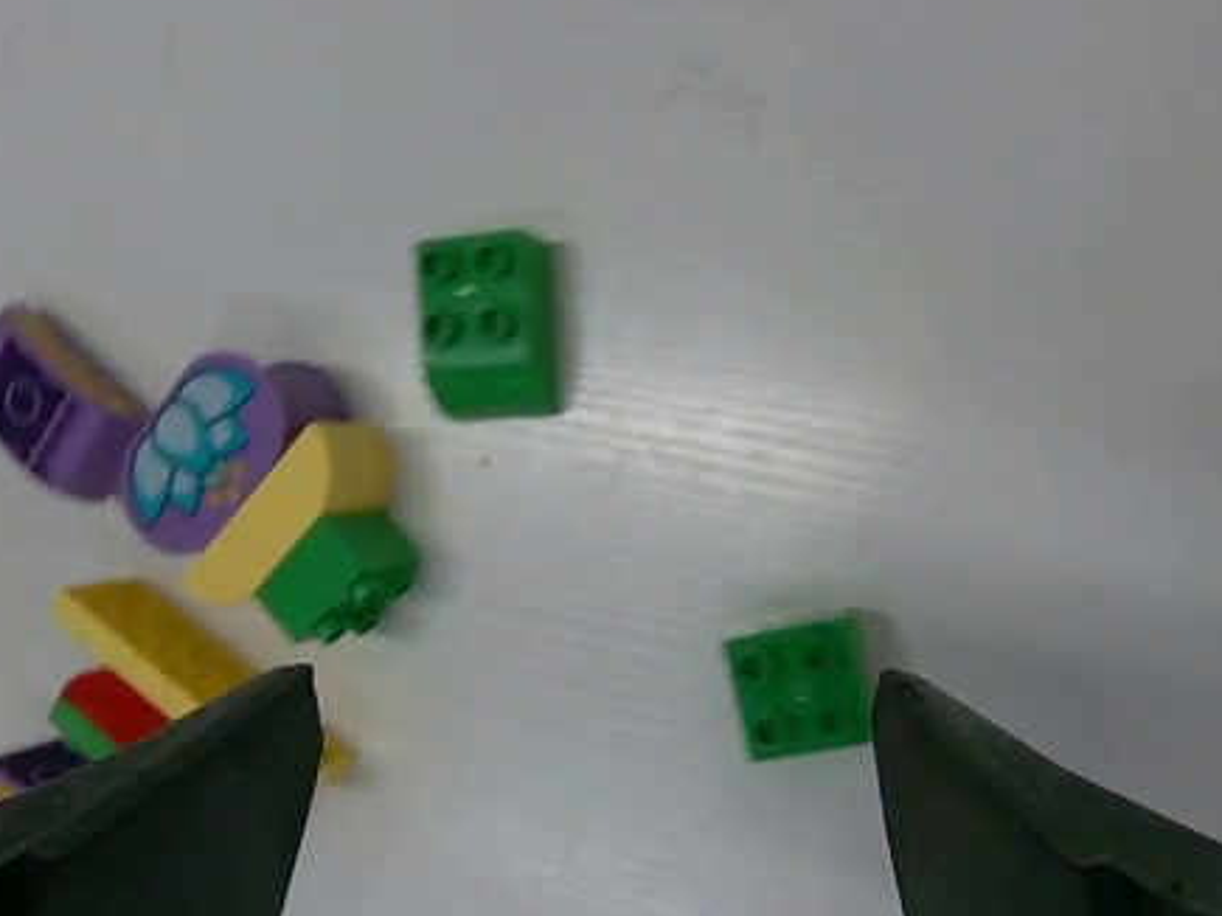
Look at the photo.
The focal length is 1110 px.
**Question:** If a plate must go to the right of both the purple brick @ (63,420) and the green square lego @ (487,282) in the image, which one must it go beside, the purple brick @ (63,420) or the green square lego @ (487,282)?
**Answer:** the green square lego

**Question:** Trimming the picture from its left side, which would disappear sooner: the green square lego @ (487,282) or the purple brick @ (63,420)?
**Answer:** the purple brick

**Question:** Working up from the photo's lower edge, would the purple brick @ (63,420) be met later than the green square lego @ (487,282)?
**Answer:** no

